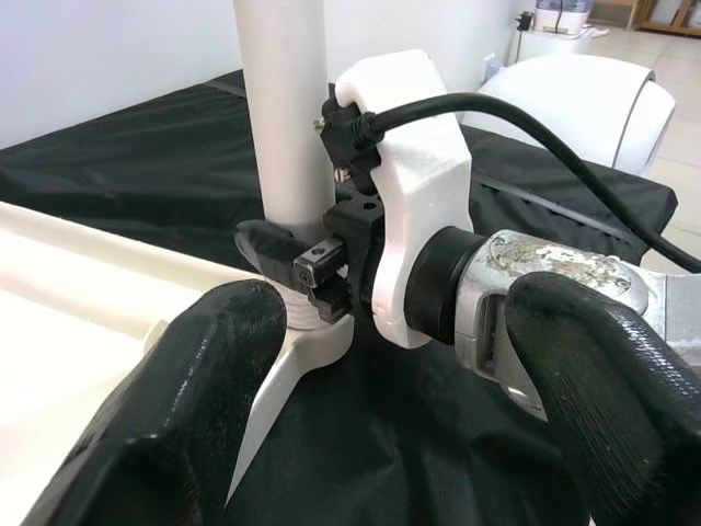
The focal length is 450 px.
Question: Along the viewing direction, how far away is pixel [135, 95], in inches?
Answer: about 24.5 in

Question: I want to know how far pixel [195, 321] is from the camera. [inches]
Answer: about 2.9 in

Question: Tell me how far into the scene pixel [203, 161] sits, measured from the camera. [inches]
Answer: about 18.9 in

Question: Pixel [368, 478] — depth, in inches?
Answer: about 9.1 in

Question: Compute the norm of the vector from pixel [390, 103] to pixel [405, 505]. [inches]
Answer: about 7.4 in

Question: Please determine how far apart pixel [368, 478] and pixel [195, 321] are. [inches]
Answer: about 7.6 in

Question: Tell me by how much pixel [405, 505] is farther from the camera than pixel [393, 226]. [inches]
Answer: about 1.8 in

